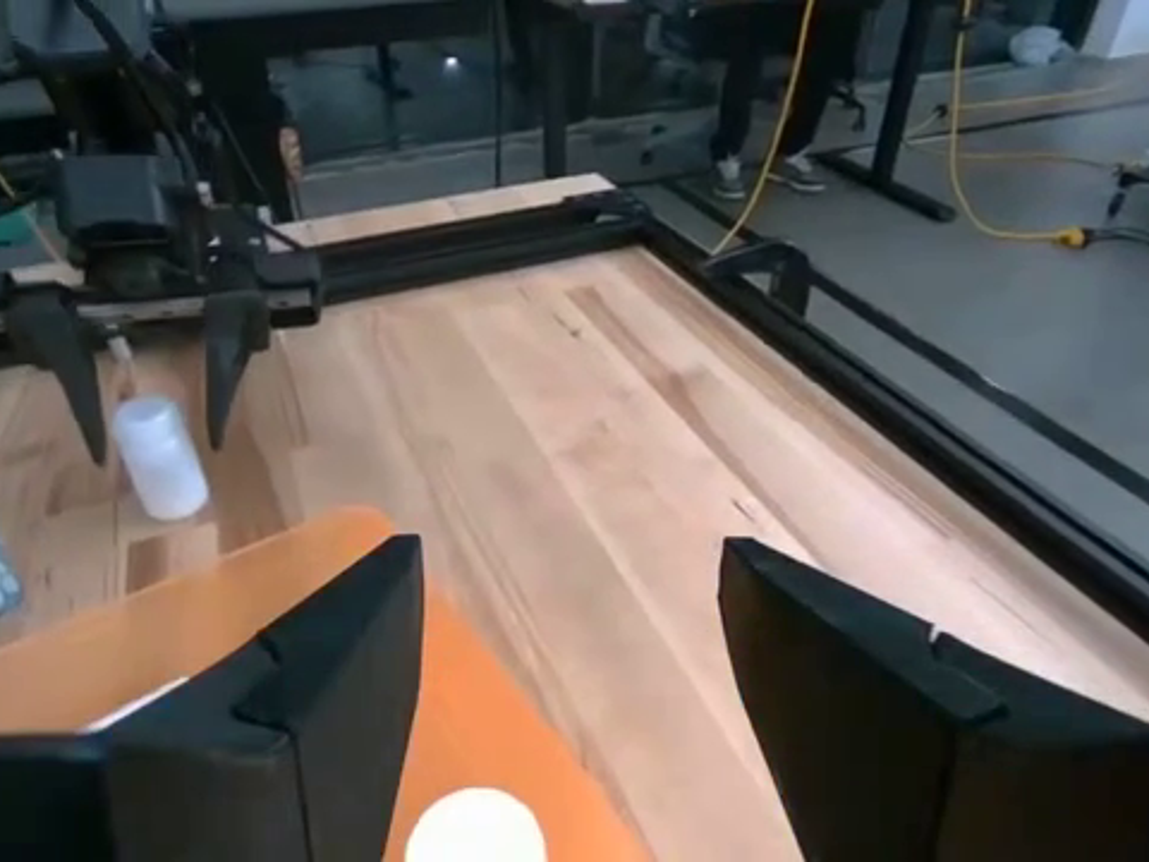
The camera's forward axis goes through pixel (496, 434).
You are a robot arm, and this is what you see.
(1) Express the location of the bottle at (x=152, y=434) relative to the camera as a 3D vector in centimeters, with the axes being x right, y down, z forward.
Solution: (-17.4, 0.0, 37.6)
